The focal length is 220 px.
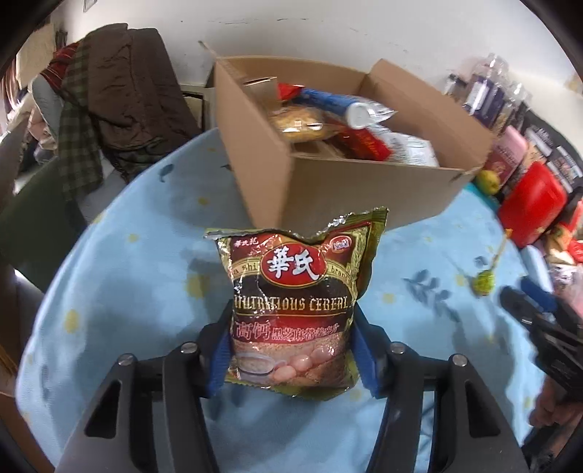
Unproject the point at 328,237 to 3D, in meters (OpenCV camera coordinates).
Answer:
(0.015, -0.004, 0.092)

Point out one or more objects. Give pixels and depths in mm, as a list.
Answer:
- open cardboard box [346,182]: 100 mm
- blue flowered tablecloth [128,291]: 107 mm

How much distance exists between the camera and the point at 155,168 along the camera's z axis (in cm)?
16.5

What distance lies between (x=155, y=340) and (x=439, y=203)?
0.260 m

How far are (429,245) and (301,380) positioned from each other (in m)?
0.178

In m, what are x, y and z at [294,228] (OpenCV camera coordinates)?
(0.002, -0.010, 0.124)

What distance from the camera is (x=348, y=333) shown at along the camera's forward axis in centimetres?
9.5

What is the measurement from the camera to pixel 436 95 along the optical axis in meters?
0.186

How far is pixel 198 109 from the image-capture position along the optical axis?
683 millimetres

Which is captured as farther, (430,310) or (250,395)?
(430,310)

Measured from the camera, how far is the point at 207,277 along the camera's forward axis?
0.130m

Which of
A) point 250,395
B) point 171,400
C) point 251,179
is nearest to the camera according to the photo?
point 171,400

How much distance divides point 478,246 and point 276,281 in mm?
273

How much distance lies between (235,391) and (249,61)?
32.1cm

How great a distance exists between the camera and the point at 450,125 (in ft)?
0.608

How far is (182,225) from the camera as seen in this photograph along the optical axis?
14.3 cm

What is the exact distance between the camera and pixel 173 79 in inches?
19.95

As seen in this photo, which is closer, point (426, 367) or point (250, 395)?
point (426, 367)
